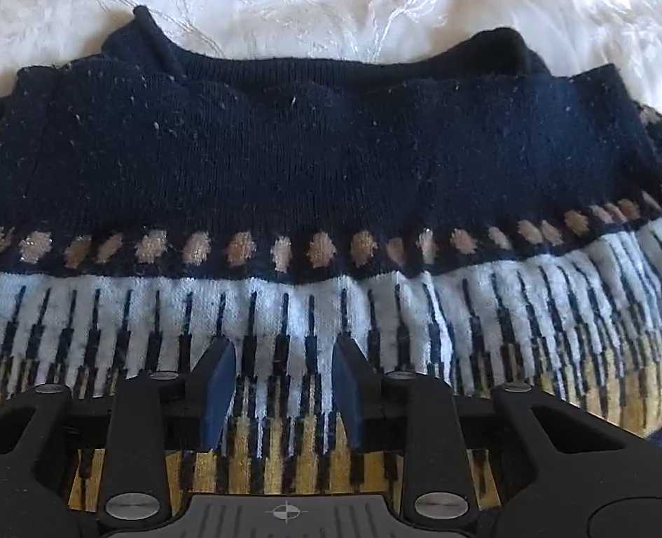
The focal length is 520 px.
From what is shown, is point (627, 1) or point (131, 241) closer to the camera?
point (131, 241)

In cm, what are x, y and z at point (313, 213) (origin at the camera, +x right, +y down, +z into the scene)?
(-0.6, -2.0, 18.9)

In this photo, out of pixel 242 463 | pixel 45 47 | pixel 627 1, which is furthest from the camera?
pixel 627 1

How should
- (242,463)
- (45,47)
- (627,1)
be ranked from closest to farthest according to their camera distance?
(242,463) < (45,47) < (627,1)

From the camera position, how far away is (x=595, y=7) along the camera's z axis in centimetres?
25.6

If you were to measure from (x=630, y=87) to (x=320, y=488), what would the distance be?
0.26 metres

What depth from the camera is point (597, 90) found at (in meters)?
0.23

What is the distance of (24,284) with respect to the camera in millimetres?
160

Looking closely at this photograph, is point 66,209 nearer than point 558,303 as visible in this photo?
Yes

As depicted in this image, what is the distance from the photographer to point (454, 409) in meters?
0.09

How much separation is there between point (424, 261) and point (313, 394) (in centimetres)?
6.2

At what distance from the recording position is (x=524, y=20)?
0.801 feet

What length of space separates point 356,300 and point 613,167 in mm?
148

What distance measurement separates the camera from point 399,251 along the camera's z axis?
191 millimetres

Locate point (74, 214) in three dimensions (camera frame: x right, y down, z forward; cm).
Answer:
(-9.0, -1.9, 16.7)

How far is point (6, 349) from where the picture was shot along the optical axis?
154mm

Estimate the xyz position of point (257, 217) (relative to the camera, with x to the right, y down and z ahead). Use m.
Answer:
(-0.026, -0.018, 0.183)

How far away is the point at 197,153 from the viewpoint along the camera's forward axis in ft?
0.60

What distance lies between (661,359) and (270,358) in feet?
0.53

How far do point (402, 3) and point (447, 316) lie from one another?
0.16 m

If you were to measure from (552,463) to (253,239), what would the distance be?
132 mm

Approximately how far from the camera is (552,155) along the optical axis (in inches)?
8.51

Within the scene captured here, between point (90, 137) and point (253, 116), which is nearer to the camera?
point (90, 137)
